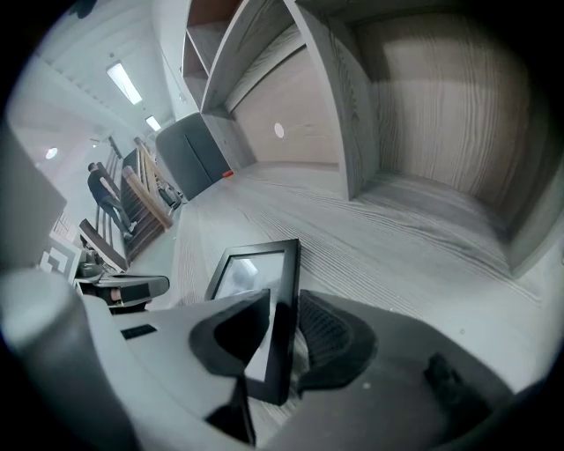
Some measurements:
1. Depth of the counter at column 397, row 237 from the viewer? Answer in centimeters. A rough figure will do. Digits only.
12
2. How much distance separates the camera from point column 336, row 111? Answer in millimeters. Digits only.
114
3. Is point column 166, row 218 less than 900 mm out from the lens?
No
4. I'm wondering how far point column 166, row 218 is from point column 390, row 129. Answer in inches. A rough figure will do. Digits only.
115
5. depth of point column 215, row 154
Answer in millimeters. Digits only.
664
